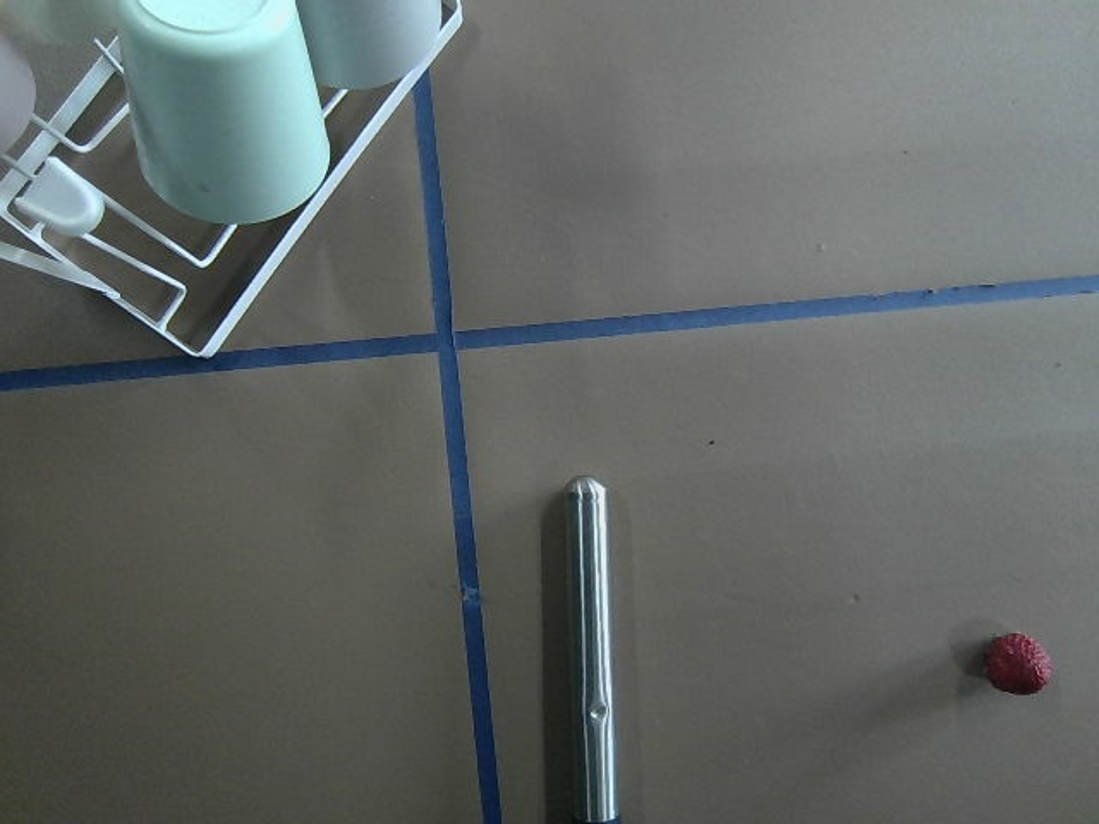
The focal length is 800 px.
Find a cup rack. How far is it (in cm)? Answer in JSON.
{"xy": [40, 179], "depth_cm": 25.8}
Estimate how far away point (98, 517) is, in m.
0.41
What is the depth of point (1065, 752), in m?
0.44
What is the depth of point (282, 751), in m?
0.41
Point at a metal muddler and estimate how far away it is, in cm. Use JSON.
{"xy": [586, 507], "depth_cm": 40.6}
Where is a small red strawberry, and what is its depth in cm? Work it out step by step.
Position in the image: (1017, 665)
Endpoints: (1019, 634), (1019, 694)
Apparent size = 694 - 634 = 60 px
True size ≈ 3.0 cm
Distance from the camera = focal length · true size / apparent size = 800 · 3.0 / 60 = 40.0 cm
